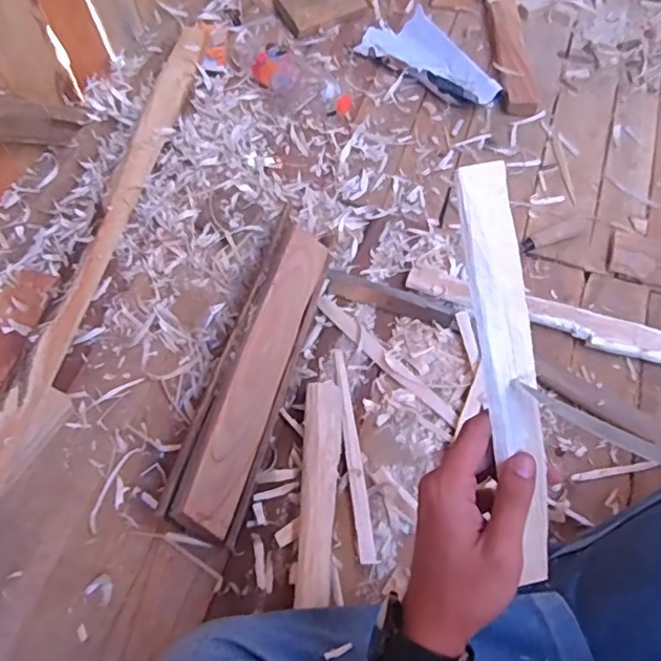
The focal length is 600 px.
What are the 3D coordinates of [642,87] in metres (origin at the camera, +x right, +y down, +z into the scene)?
(0.532, -0.414, 1.020)

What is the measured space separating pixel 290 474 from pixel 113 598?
0.222m

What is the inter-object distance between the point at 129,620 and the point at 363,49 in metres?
0.937

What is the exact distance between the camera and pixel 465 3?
112.2cm

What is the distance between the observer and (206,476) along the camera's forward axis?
62.3 centimetres

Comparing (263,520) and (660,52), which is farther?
(660,52)

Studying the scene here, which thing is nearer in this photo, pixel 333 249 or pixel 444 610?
pixel 444 610

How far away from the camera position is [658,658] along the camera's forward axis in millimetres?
491

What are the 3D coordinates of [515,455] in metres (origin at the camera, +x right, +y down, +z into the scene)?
(0.110, 0.074, 0.354)

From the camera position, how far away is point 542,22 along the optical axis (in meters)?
1.088

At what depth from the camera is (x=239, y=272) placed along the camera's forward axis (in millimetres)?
823

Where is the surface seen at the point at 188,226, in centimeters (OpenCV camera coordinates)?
(-20.0, -14.7, 84.2)

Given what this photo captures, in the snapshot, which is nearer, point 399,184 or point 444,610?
point 444,610

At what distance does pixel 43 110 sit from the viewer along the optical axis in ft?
2.659

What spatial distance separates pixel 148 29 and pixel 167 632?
0.932 meters

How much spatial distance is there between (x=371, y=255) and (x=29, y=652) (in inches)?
23.89

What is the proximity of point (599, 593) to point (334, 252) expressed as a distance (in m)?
0.521

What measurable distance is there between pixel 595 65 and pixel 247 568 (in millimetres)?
989

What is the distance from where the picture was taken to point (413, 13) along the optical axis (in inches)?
41.40

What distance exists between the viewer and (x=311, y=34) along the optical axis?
1.064 m

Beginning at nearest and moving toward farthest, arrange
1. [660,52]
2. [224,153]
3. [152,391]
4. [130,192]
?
[152,391]
[130,192]
[224,153]
[660,52]

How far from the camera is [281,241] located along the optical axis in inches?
30.44

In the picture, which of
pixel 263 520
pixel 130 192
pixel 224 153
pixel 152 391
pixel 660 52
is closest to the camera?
pixel 263 520
